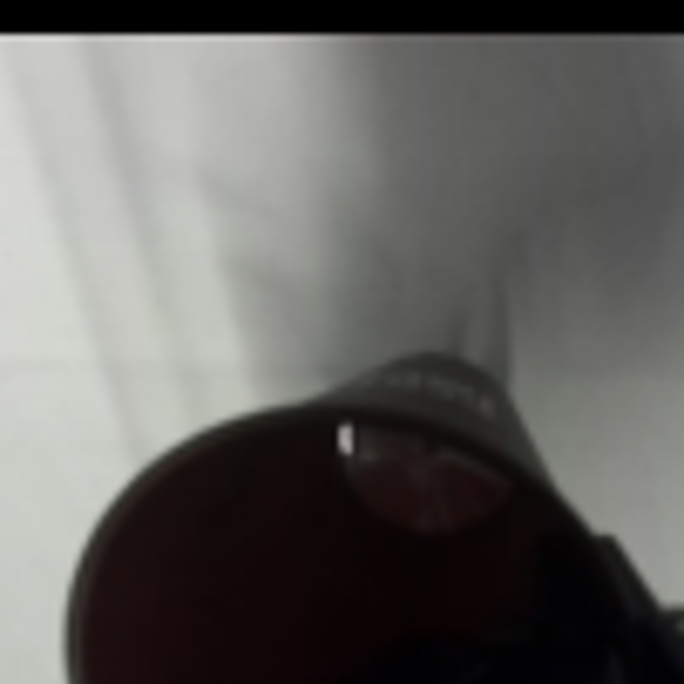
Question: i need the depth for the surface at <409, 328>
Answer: I'd estimate 279 mm.

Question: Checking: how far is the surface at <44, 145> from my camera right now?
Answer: Roughly 285 mm.

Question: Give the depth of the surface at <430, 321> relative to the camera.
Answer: 277 mm, roughly.

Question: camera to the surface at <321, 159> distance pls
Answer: Close to 272 mm.

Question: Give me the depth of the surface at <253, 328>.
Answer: Roughly 287 mm from the viewpoint.

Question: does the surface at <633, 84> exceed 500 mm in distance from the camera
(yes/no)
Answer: no

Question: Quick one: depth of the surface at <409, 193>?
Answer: Around 270 mm.

